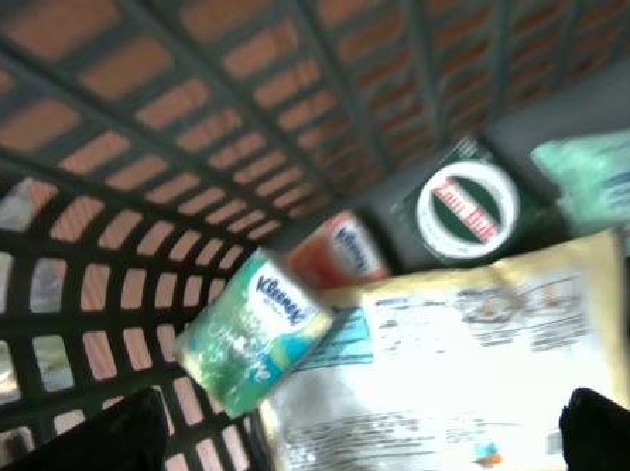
Would a robot that believes the packet at [423, 399] is further right than the teal pack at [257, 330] in this view be mistaken?
(A) no
(B) yes
-> (A)
For someone behind the camera facing the same way, is the packet at [423, 399] on their left-hand side?
(A) yes
(B) no
-> (B)
